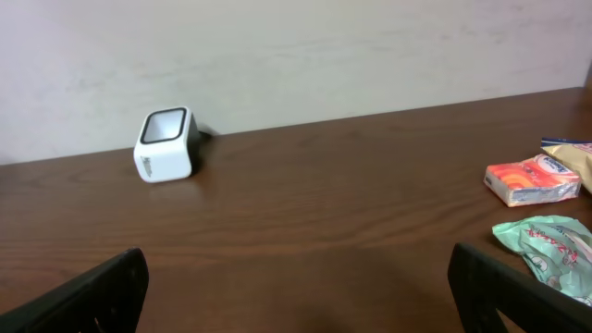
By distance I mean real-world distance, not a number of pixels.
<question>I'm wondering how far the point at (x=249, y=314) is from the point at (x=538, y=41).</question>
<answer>Measured in 3D, the distance from the point at (x=538, y=41) to the point at (x=249, y=314) is 68.6 centimeters.</answer>
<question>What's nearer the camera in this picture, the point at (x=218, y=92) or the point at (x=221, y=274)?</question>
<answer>Comparing the point at (x=218, y=92) and the point at (x=221, y=274), the smaller distance from the camera belongs to the point at (x=221, y=274).</answer>
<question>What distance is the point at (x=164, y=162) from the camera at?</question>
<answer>Measured from the camera, the point at (x=164, y=162) is 48.3 centimeters away.</answer>
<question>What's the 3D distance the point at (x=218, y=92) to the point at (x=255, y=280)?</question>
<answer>The distance from the point at (x=218, y=92) to the point at (x=255, y=280) is 40.1 centimeters.</answer>
